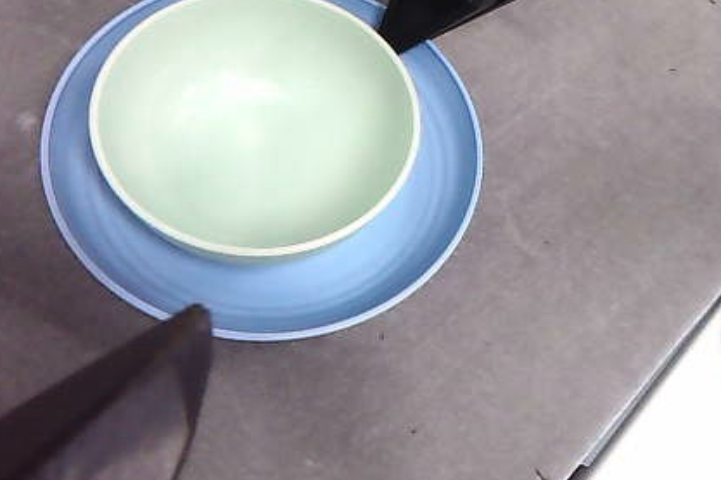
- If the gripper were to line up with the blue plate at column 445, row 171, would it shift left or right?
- The answer is left.
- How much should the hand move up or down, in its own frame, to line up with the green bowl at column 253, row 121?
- Move 63 millimeters down.
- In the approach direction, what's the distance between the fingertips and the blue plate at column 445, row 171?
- Around 266 millimeters to go.
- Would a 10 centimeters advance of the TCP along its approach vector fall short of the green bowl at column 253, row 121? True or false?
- true
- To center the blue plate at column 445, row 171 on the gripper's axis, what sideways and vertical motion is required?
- Move 15 millimeters left and 89 millimeters down.
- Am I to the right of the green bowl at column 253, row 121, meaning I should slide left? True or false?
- true
